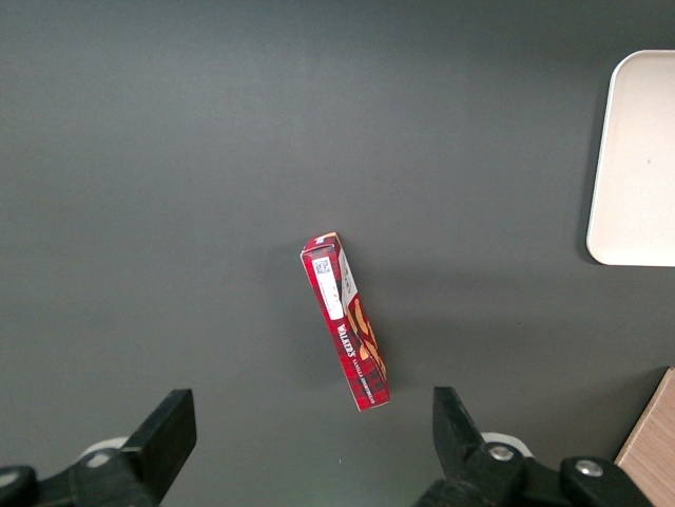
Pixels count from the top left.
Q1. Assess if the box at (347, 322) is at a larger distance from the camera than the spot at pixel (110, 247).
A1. no

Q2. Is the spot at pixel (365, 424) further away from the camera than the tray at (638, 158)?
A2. yes

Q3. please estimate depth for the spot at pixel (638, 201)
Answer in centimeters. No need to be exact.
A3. 54 centimeters or so.

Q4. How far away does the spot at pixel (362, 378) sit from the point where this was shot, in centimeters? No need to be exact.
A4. Its depth is about 51 centimeters.

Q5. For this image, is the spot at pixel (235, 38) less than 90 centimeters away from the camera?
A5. yes

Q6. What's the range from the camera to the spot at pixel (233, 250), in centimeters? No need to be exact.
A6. 57 centimeters or so.

